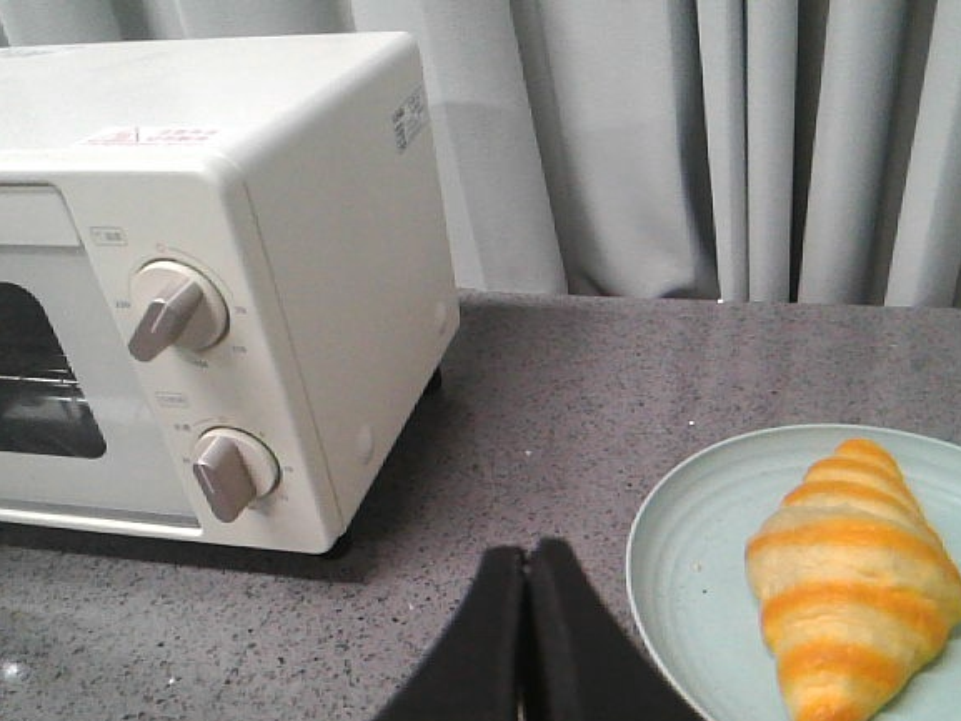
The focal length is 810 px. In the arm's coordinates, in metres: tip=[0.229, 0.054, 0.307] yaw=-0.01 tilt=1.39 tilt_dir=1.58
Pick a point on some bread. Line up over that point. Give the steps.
Bread: at (853, 583)
Where the gripper would land: below the image
Gap right in the image ≈ 0.103 m
Gap up in the image ≈ 0.135 m
Image right, in the arm's axes = (cos(yaw), sin(yaw)) = (cos(-0.01), sin(-0.01)) = (1.000, -0.010)
Image up, in the arm's axes = (-sin(yaw), cos(yaw)) = (0.010, 1.000)
Move = gap right × image right + gap up × image up = 0.103 × (1.000, -0.010) + 0.135 × (0.010, 1.000) = (0.104, 0.134) m
Target = tip + move = (0.229, 0.054) + (0.104, 0.134) = (0.333, 0.188) m
Length of the move = √(0.104² + 0.134²) = 0.170 m
Lined up before the move (within 0.02 m)? 0.170 ≥ 0.02, so no
